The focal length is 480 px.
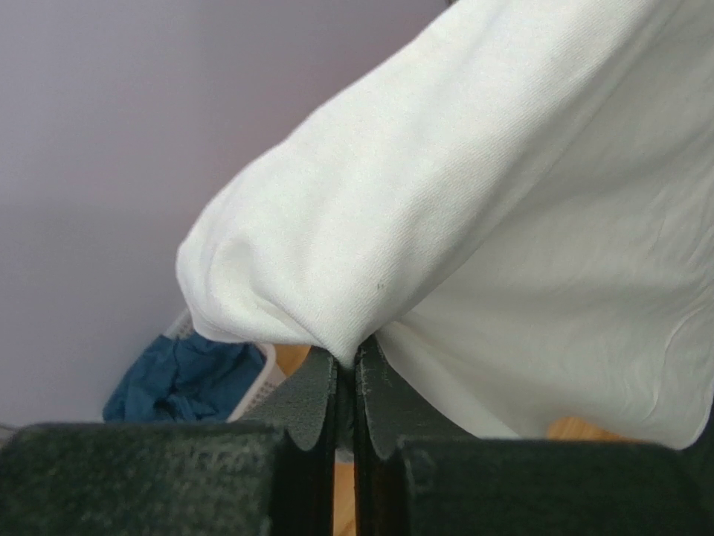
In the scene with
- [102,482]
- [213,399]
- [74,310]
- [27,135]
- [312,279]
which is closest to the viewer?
[102,482]

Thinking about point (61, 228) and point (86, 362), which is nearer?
point (61, 228)

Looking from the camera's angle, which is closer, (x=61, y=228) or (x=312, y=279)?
(x=312, y=279)

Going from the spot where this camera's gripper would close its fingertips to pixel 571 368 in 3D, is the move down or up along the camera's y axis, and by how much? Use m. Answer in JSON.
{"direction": "down", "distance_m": 0.022}

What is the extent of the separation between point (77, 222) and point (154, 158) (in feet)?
0.492

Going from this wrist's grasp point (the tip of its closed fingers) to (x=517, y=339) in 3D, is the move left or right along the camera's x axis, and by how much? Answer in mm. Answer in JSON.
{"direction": "right", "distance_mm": 66}

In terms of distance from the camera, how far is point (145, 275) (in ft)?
2.648

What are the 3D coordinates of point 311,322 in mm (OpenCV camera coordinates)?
(-11, 14, 119)

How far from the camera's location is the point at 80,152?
684mm

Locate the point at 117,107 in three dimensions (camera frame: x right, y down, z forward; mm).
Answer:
(-351, -234, 698)

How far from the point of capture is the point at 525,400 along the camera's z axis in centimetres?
19.6

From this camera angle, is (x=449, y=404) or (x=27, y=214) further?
(x=27, y=214)

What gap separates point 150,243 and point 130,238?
3.4 cm

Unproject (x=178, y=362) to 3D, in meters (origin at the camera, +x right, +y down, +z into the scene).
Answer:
(-0.293, 0.154, 0.783)

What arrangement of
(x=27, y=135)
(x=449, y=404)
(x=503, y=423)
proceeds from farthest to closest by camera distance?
(x=27, y=135)
(x=503, y=423)
(x=449, y=404)

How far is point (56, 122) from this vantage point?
653 mm

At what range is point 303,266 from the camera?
0.417 ft

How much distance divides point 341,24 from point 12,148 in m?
0.602

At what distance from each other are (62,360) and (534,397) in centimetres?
78.1

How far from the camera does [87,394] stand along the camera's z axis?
800 mm

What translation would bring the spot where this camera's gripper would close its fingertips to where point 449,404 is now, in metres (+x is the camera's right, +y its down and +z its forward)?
(0.036, 0.028, 0.022)

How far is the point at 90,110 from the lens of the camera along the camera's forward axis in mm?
676

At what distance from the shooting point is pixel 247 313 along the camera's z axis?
13.1 centimetres

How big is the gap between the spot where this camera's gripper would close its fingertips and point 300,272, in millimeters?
32

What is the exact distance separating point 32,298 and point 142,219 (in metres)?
0.195

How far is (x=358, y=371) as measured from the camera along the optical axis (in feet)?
0.343

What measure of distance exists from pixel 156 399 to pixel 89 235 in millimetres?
285
